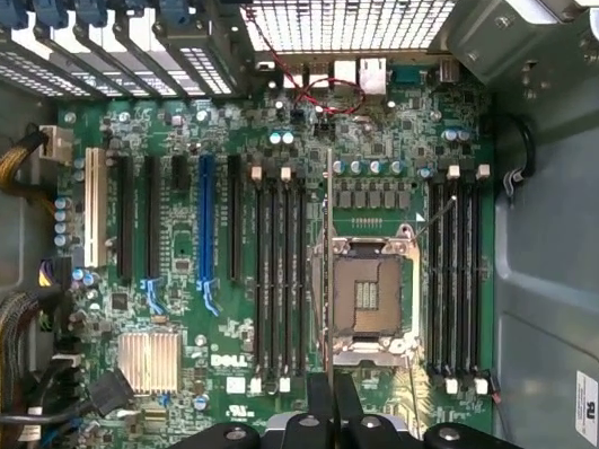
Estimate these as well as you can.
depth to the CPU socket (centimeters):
32
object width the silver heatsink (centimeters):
5
